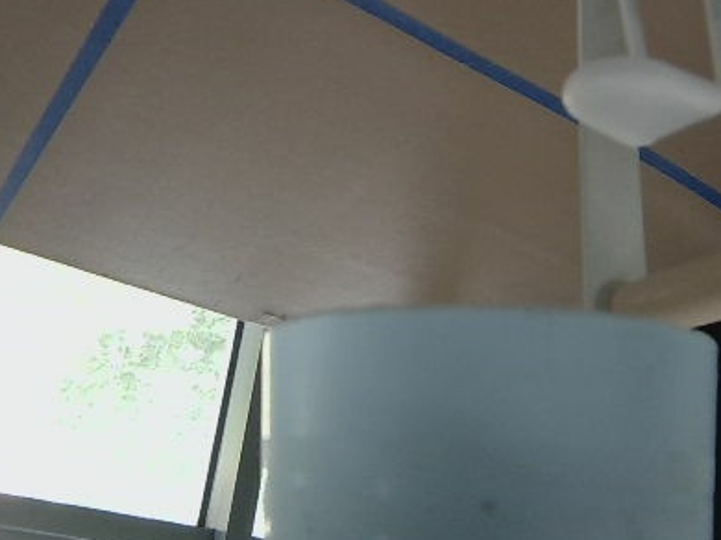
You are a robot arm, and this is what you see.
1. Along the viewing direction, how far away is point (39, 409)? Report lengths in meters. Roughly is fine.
Looks like 2.01 meters.
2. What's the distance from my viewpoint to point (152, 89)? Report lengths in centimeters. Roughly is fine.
Its depth is about 43 centimeters.
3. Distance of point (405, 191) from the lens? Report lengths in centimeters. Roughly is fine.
Around 49 centimeters.
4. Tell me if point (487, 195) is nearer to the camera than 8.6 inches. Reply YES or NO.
NO
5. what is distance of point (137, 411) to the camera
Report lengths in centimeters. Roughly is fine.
Roughly 214 centimeters.
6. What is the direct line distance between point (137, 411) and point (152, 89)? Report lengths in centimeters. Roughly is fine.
About 182 centimeters apart.
